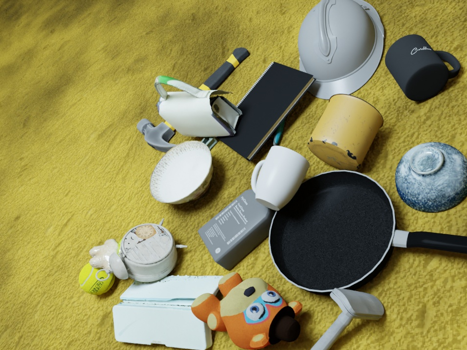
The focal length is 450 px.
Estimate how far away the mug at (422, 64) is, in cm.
77.6
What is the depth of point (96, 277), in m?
0.84
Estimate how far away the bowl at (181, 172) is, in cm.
90.4
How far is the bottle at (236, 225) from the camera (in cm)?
79.0
